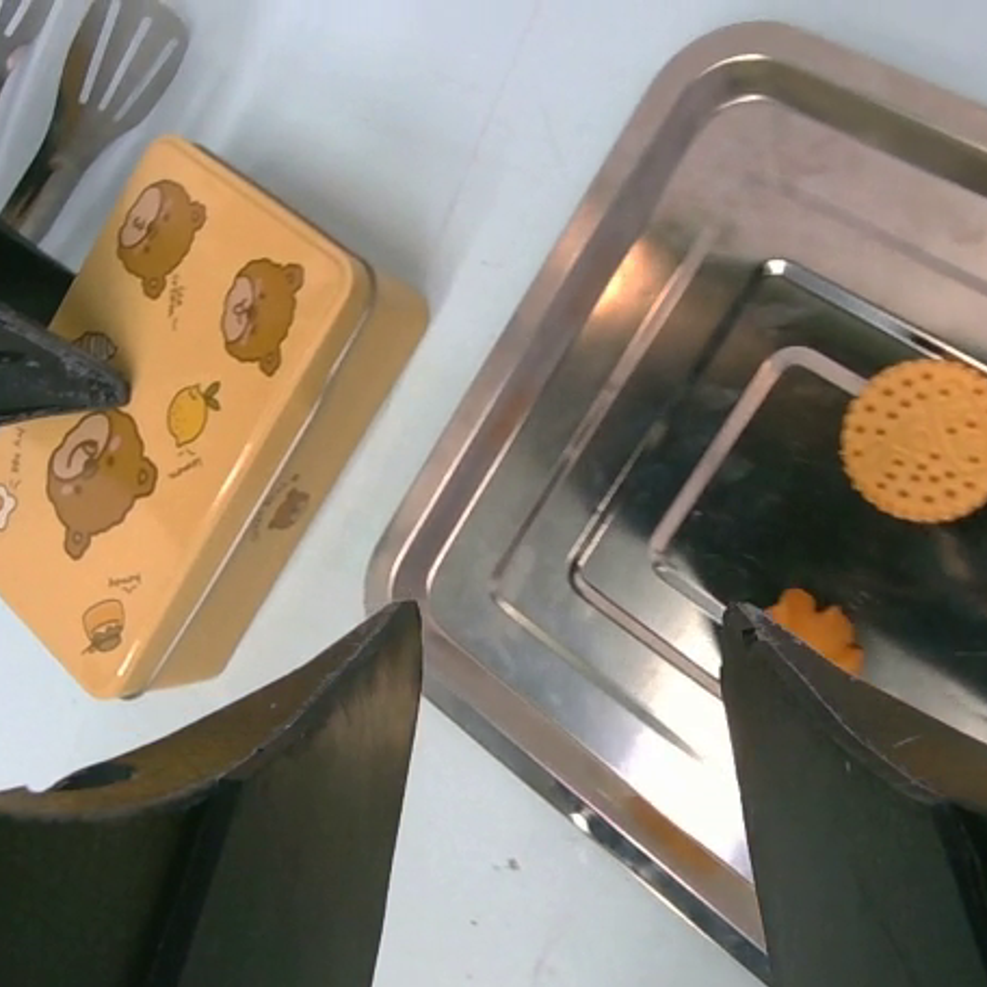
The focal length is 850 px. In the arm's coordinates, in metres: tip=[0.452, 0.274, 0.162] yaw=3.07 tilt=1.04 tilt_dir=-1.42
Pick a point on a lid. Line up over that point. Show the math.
Lid: at (100, 520)
Where the gripper would land: (726, 620)
Error right in the image ≈ -0.222 m
Error up in the image ≈ 0.038 m
Image right, in the arm's axes = (cos(yaw), sin(yaw)) = (cos(3.07), sin(3.07)) = (-0.997, 0.072)
Image up, in the arm's axes = (-sin(yaw), cos(yaw)) = (-0.072, -0.997)
Move = error right · image right + error up · image up = -0.222 · (-0.997, 0.072) + 0.038 · (-0.072, -0.997) = (0.219, -0.054) m
Goal = tip + move = (0.452, 0.274) + (0.219, -0.054) = (0.671, 0.220) m
Length of the move = √(0.219² + (-0.054)²) = 0.226 m
Lined up before moving (within 0.02 m)? 0.226 ≥ 0.02, so no
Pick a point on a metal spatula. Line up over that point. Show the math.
Metal spatula: at (128, 44)
Where the gripper would land: (726, 620)
Error right in the image ≈ -0.263 m
Error up in the image ≈ 0.263 m
Image right, in the arm's axes = (cos(yaw), sin(yaw)) = (cos(3.07), sin(3.07)) = (-0.997, 0.072)
Image up, in the arm's axes = (-sin(yaw), cos(yaw)) = (-0.072, -0.997)
Move = error right · image right + error up · image up = -0.263 · (-0.997, 0.072) + 0.263 · (-0.072, -0.997) = (0.243, -0.281) m
Goal = tip + move = (0.452, 0.274) + (0.243, -0.281) = (0.695, -0.007) m
Length of the move = √(0.243² + (-0.281)²) = 0.371 m
Lined up before moving (within 0.02 m)? 0.371 ≥ 0.02, so no
